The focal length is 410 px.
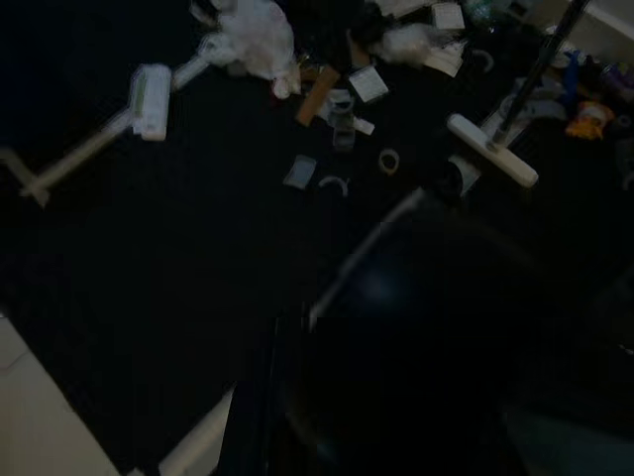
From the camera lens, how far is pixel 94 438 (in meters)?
0.651

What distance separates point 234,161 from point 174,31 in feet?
1.241

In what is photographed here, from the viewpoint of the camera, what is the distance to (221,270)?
0.734 m

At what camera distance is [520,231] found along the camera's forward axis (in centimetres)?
74.5

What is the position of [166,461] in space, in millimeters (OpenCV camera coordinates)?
(-242, 354, 637)

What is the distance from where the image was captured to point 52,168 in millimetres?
812

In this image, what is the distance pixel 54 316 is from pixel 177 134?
1.353ft

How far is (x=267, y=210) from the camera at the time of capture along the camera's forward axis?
76.9 cm

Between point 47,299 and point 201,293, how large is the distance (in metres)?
0.281

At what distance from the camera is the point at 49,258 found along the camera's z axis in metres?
0.750

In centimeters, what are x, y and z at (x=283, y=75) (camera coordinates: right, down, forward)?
(-7.5, -33.9, 84.0)

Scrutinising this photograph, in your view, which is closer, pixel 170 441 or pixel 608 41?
pixel 170 441

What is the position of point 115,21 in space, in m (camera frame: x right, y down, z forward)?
(-0.476, -0.506, 0.935)

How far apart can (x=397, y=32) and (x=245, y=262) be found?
22.31 inches

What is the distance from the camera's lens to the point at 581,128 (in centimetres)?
77.1

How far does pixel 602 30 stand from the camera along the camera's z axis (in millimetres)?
803

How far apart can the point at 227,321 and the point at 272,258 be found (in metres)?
0.137

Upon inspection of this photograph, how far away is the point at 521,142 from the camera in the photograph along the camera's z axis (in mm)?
800

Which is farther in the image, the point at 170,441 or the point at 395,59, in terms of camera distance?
the point at 395,59

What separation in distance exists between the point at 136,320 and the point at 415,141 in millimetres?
624
